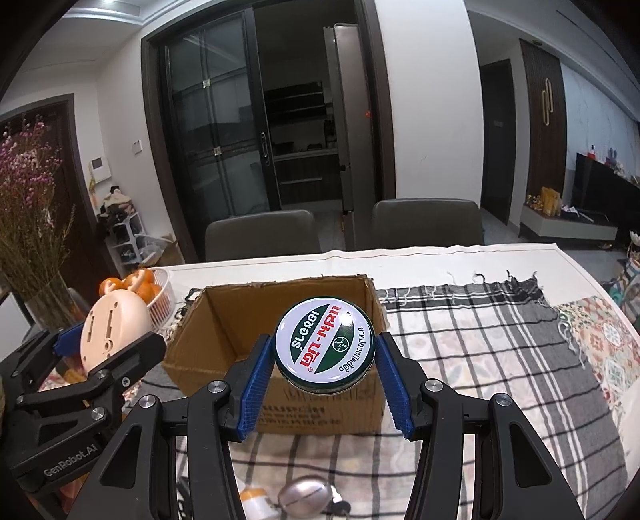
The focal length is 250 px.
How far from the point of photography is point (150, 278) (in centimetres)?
56.0

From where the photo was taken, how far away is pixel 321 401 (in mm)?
205

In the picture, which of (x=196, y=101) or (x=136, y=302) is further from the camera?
(x=196, y=101)

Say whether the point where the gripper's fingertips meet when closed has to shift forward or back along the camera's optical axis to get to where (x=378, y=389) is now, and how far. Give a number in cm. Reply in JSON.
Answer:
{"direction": "forward", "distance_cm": 6.6}

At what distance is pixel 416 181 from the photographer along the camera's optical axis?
1313 millimetres

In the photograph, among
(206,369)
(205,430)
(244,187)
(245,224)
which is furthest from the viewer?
(244,187)

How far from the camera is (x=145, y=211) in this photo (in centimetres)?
149.6

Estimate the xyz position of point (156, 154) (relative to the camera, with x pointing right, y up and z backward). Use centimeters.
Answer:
(-115.9, 83.8, -126.5)

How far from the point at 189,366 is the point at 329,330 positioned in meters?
0.240

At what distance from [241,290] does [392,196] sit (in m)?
1.279

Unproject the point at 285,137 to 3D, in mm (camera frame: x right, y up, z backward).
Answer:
(-561, 2024, -3196)

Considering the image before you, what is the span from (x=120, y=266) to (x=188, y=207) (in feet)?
2.545

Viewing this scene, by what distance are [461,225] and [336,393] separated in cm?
74.3

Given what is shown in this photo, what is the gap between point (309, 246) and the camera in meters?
0.697

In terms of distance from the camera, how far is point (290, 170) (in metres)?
3.177

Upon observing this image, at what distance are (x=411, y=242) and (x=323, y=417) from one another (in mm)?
591

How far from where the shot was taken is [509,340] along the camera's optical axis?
0.343 metres

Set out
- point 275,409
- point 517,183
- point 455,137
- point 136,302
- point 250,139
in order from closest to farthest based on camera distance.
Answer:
point 136,302 → point 275,409 → point 455,137 → point 250,139 → point 517,183

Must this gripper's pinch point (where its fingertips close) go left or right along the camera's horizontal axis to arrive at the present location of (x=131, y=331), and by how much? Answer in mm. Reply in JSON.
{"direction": "left", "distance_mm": 109}

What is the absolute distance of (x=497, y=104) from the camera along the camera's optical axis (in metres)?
1.810

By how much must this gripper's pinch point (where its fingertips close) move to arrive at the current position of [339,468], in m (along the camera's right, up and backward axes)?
(0.018, -0.198, -0.104)

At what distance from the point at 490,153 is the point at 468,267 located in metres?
2.867

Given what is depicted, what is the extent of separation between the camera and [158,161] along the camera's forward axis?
1297 millimetres

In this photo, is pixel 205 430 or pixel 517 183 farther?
pixel 517 183

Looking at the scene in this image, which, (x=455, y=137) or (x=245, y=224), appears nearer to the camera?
(x=245, y=224)

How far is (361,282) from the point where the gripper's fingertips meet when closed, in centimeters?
18.6

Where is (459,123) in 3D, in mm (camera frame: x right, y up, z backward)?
(790, 886, -1079)
